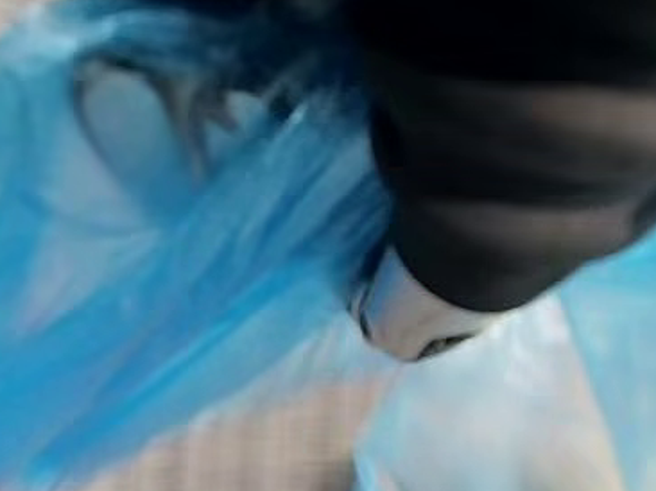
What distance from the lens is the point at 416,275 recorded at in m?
0.083

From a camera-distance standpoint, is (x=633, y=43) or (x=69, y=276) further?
(x=69, y=276)

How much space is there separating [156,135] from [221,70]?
14 millimetres

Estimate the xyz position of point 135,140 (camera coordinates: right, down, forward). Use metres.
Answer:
(-0.029, -0.015, 0.081)

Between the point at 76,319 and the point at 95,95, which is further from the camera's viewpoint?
the point at 76,319

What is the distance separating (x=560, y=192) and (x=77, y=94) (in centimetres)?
6.3

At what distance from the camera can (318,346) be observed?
0.423ft

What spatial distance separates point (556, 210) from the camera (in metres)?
0.065

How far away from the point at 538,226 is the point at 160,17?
5.5 centimetres

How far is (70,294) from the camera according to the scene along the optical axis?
9.8 cm

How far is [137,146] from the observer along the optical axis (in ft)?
0.270

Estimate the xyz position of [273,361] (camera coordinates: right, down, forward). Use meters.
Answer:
(-0.013, 0.027, 0.125)

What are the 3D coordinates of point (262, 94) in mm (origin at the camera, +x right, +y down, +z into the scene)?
(-9, -21, 79)

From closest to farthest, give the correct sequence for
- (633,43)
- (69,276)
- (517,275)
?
(633,43), (517,275), (69,276)

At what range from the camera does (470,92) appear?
0.056 metres

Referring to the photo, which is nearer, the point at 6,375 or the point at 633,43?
the point at 633,43

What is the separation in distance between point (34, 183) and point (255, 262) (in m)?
0.037

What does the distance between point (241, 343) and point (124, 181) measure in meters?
0.044

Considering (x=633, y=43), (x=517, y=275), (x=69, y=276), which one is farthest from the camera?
(x=69, y=276)

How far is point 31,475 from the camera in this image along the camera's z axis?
0.133 meters

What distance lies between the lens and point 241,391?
0.422ft

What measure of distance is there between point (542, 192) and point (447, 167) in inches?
0.43

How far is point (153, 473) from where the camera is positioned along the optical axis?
1.938ft
